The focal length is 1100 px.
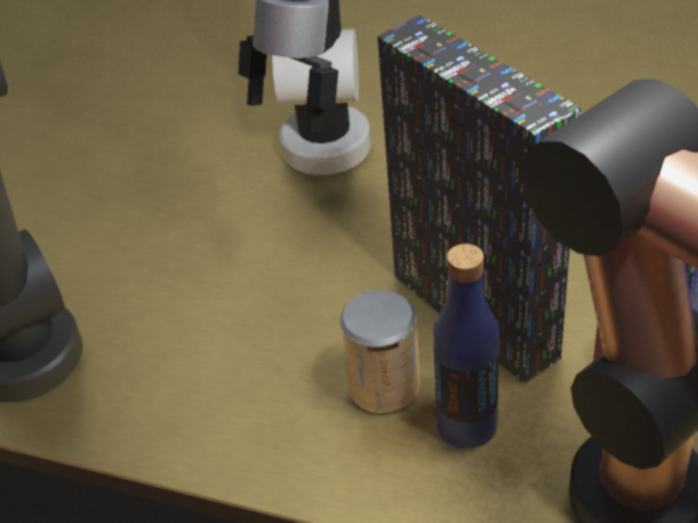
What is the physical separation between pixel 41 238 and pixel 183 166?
0.208 metres

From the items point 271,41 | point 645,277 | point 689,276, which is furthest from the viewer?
point 689,276

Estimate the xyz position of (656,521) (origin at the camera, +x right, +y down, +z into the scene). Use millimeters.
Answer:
(267, 226, 963)

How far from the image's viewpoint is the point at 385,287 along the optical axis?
1.247 metres

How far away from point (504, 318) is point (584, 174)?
0.353 m

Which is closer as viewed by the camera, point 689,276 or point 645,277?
point 645,277

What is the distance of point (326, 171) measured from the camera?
1.392 metres

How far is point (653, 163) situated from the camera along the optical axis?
0.767m

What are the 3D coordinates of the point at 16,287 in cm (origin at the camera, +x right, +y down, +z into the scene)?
(-33.1, 2.6, 108.6)

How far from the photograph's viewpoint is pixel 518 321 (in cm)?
107.7

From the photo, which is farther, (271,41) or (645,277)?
(271,41)

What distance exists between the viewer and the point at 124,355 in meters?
1.202

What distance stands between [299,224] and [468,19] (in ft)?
1.640

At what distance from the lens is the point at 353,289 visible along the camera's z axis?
49.15 inches

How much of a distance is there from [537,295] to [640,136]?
0.306 metres

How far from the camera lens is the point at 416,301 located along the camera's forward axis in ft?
4.025

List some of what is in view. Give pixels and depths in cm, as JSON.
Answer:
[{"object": "box", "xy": [471, 183], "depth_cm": 102.6}, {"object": "bottle", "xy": [466, 355], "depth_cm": 98.3}, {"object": "can", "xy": [381, 351], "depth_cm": 104.7}]

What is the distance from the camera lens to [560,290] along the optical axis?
1071 millimetres
